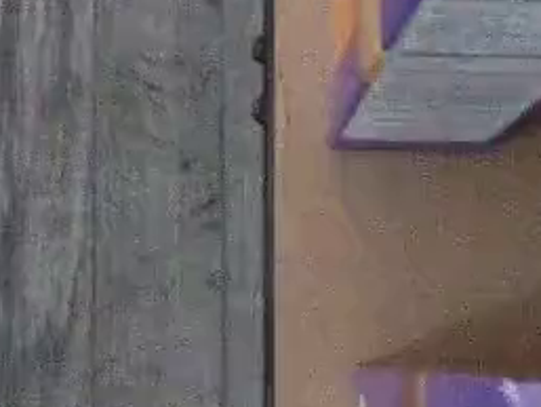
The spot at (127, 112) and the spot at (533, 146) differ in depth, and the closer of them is the spot at (533, 146).
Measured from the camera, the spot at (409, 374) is 10.9 inches away.
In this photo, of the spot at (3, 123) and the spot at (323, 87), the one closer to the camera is the spot at (323, 87).
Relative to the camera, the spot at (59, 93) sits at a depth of 18.2 inches.
